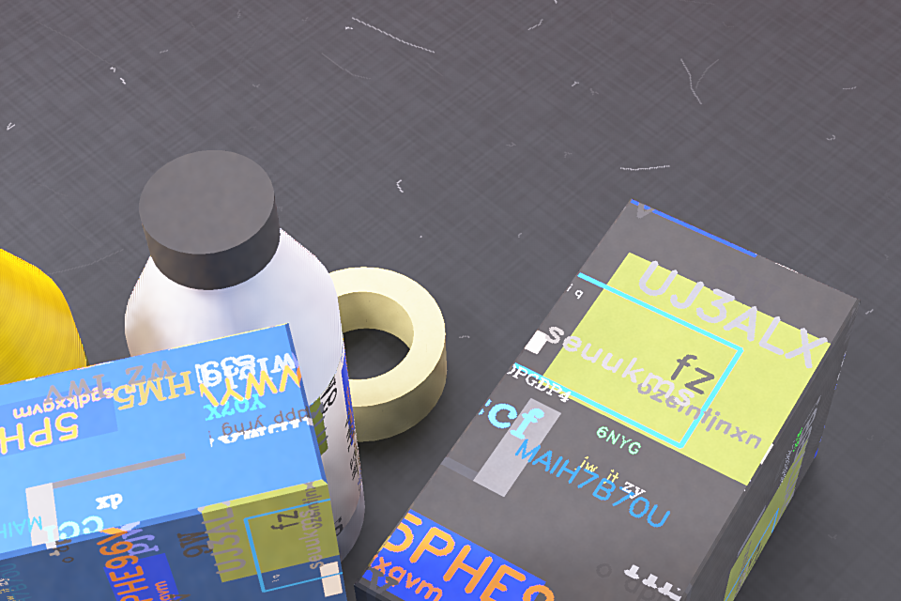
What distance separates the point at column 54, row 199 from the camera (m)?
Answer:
It's 0.556 m away.
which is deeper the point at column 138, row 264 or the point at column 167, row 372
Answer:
The point at column 138, row 264.
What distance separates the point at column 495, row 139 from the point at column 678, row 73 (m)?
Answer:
Close to 0.070 m.
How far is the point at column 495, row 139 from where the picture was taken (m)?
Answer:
Somewhere near 0.567 m.
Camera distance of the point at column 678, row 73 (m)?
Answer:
Estimated at 0.582 m.
